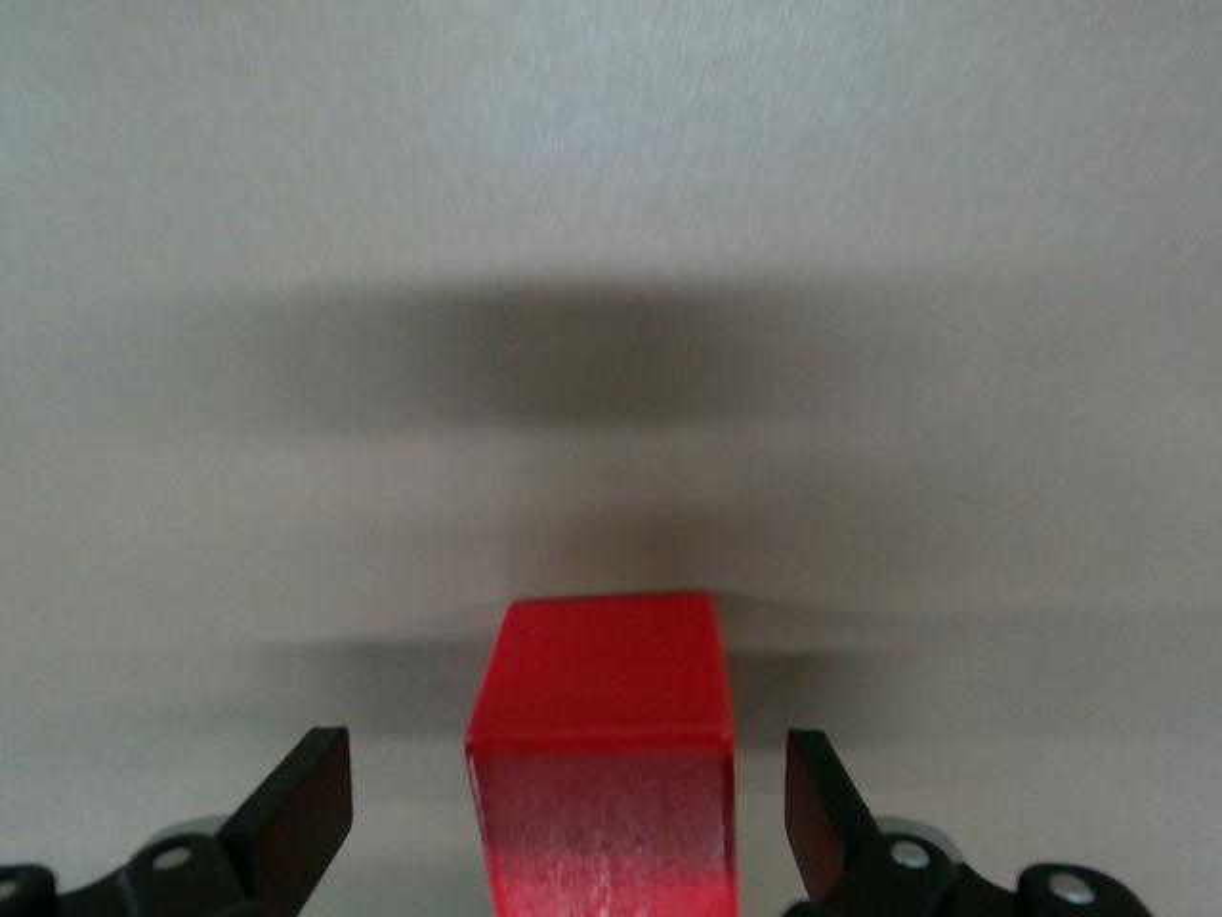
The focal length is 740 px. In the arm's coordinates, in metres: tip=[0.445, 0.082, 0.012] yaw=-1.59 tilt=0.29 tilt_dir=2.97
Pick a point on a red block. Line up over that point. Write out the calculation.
Red block: pixel (600, 734)
Where the gripper would land: (570, 746)
Error right in the image: about 0.008 m
Error up in the image: about 0.027 m
Image right, in the arm's axes = (cos(yaw), sin(yaw)) = (cos(-1.59), sin(-1.59)) = (-0.019, -1.000)
Image up, in the arm's axes = (-sin(yaw), cos(yaw)) = (1.000, -0.019)
Move = error right * image right + error up * image up = 0.008 * (-0.019, -1.000) + 0.027 * (1.000, -0.019) = (0.027, -0.009) m
Goal = tip + move = (0.445, 0.082) + (0.027, -0.009) = (0.472, 0.073) m
Distance to move = sqrt(0.027^2 + (-0.009)^2) = 0.028 m
Lined up before moving (within 0.02 m)? 0.028 >= 0.02, so no
